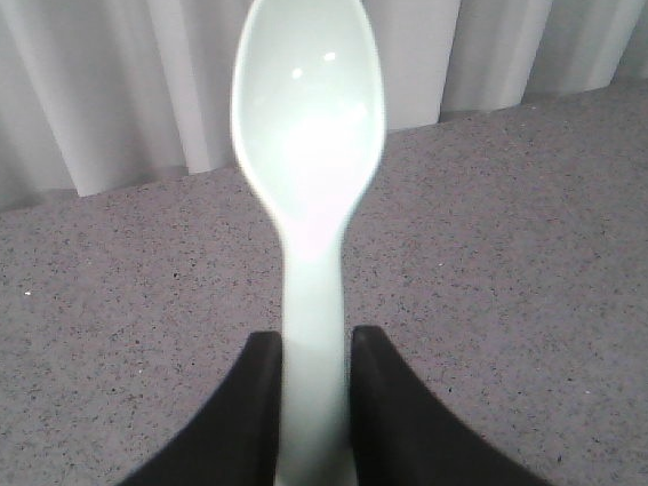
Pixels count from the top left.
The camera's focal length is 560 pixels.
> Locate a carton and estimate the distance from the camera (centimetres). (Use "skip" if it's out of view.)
skip
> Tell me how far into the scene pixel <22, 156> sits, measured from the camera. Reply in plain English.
62.2 cm, roughly.
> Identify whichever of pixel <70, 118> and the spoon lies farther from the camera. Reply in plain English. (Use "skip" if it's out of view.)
Pixel <70, 118> lies farther out.
